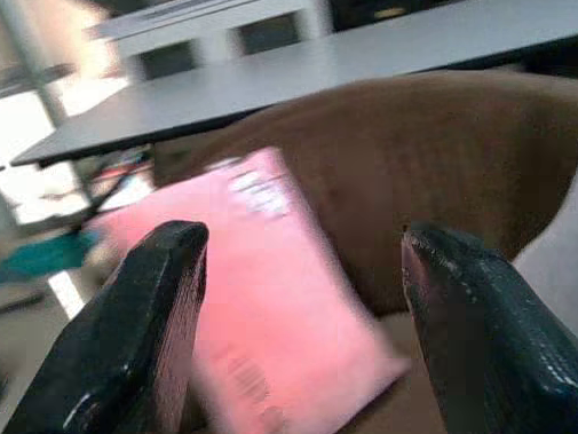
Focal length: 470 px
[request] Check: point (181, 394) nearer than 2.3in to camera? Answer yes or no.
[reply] No
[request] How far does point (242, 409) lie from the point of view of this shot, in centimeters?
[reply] 53.5
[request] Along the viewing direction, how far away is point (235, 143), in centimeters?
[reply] 77.7
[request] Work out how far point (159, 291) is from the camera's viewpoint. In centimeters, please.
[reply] 6.9
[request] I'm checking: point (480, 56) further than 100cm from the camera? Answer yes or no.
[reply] No
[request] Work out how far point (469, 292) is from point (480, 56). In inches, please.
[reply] 33.5
